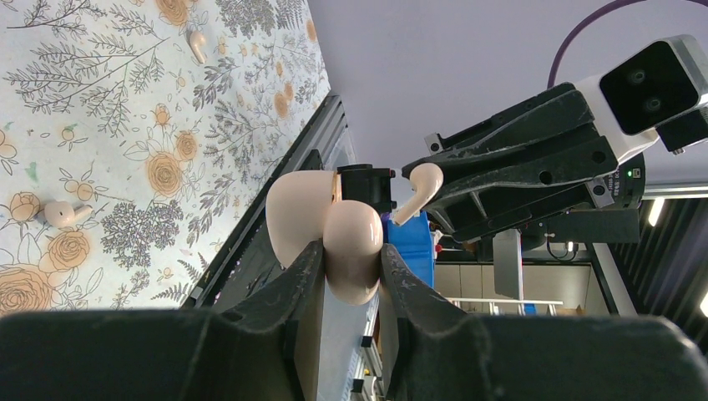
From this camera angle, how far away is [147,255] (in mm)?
311

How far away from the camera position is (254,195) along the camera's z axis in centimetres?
47.2

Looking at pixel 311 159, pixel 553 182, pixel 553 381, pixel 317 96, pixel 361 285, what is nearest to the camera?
pixel 553 381

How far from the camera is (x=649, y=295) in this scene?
154.61 inches

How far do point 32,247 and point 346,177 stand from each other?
0.36m

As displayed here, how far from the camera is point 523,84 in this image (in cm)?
72.7

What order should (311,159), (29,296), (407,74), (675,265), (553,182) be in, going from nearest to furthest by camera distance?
(553,182) < (29,296) < (311,159) < (407,74) < (675,265)

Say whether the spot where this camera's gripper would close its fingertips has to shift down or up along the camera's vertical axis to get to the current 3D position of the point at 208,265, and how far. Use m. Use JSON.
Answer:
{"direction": "down", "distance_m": 0.047}

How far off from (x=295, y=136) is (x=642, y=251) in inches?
190.57

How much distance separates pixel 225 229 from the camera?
412 millimetres

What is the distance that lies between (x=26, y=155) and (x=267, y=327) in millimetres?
262

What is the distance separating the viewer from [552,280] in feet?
14.87

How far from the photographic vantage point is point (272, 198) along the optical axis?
0.14 m

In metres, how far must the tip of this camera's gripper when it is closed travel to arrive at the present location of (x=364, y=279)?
0.02

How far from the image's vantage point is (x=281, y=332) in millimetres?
61

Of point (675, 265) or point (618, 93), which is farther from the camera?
point (675, 265)

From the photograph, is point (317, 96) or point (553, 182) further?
point (317, 96)

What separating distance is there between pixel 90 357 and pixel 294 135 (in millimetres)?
583

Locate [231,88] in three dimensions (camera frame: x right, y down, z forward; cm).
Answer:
(-15.1, -14.0, 43.6)

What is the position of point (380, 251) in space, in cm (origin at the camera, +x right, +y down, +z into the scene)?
(0.9, 1.7, 13.1)

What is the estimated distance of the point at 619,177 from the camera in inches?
10.28

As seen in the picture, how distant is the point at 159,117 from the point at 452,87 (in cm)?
59.9

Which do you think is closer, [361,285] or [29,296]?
[361,285]

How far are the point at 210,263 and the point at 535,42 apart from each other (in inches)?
26.88

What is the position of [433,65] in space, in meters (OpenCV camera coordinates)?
(0.160, -0.285, 0.736)

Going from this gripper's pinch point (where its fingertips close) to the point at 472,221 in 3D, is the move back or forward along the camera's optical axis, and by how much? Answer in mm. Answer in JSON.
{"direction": "forward", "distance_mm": 79}

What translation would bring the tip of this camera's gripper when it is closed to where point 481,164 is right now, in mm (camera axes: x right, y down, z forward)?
(67, -39, 36)
